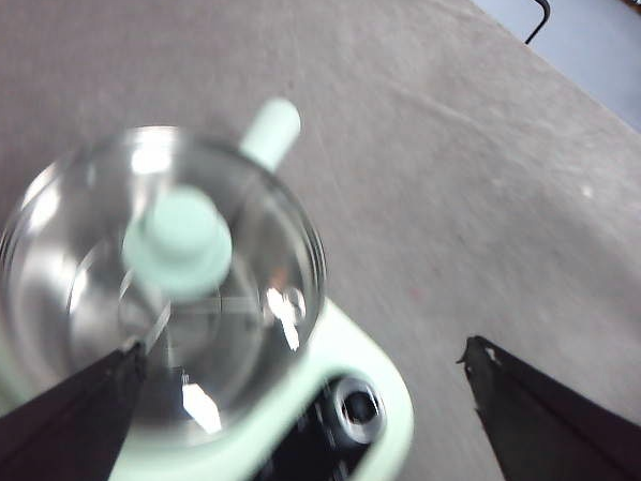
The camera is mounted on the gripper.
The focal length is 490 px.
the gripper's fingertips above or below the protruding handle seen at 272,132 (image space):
Below.
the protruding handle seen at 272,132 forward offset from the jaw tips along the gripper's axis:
9 inches.
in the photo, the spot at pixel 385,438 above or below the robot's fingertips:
Below.
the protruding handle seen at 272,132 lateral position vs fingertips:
1 inch to the left.
